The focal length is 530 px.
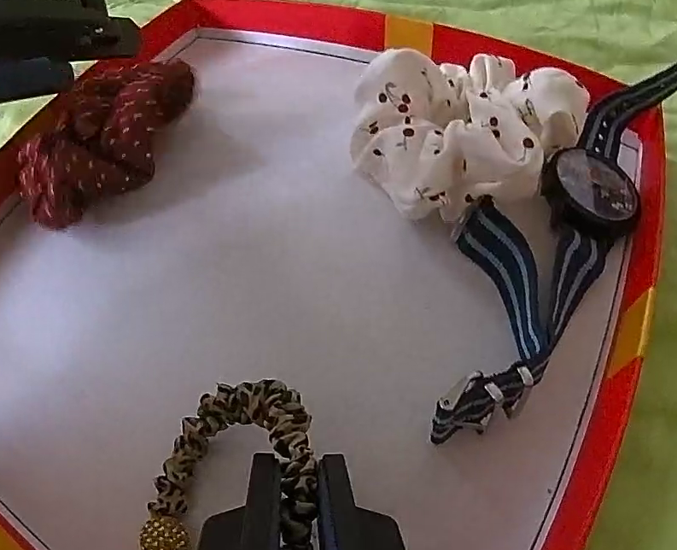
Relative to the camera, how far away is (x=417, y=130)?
172 millimetres

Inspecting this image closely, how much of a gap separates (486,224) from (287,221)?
7.0cm

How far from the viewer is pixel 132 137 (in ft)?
0.640

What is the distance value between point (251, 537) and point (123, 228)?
148 millimetres

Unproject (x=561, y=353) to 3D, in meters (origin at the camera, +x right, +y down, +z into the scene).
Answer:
(0.069, 0.022, 0.150)

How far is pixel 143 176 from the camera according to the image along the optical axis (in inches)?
8.13

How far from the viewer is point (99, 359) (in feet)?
0.527

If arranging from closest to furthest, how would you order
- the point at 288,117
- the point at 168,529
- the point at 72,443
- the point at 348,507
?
the point at 348,507 < the point at 168,529 < the point at 72,443 < the point at 288,117

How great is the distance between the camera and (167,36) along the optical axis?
0.899 feet

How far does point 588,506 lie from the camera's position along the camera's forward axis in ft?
0.337

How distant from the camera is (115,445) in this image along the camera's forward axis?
0.142 metres

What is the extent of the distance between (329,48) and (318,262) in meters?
0.144

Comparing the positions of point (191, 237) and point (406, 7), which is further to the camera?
point (406, 7)

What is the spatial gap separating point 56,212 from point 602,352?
0.201 metres

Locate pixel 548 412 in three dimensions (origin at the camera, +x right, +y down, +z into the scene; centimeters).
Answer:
(6.1, 3.8, 13.8)

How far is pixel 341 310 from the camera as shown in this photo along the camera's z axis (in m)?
0.164

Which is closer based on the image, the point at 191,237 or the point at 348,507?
the point at 348,507
